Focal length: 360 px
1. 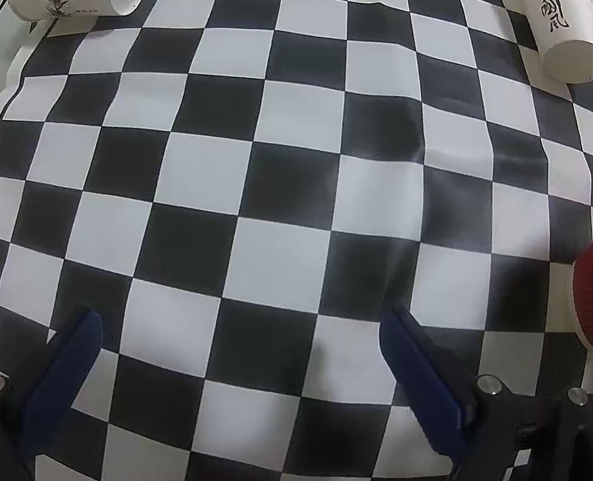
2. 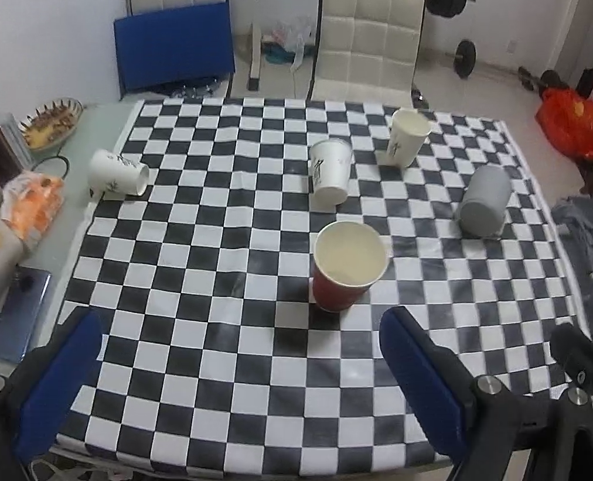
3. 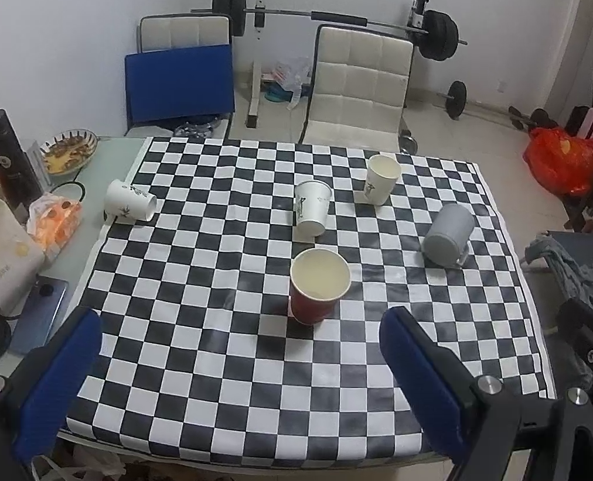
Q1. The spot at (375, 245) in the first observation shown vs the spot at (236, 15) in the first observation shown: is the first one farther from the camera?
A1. No.

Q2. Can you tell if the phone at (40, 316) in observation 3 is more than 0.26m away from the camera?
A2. Yes.

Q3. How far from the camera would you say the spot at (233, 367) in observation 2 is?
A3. 0.435m.

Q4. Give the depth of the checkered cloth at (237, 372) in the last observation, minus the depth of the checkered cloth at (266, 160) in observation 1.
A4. 0.342m.

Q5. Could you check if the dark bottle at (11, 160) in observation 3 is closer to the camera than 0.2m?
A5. No.

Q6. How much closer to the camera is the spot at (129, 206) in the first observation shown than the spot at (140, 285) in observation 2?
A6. 0.312m.

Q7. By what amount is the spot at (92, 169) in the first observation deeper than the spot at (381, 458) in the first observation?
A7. 0.023m.

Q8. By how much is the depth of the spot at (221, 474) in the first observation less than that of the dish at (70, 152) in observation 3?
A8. 0.615m.

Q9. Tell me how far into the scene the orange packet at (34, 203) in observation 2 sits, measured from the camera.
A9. 0.480m.

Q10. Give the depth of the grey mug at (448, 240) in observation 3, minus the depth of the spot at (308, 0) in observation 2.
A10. -1.323m.

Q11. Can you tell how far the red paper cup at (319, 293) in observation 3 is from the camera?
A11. 0.517m.

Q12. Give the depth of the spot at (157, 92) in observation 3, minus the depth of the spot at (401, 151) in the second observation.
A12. 0.679m.

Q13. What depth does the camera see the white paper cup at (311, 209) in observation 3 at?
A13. 0.668m.

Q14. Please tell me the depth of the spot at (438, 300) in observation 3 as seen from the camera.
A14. 0.639m.

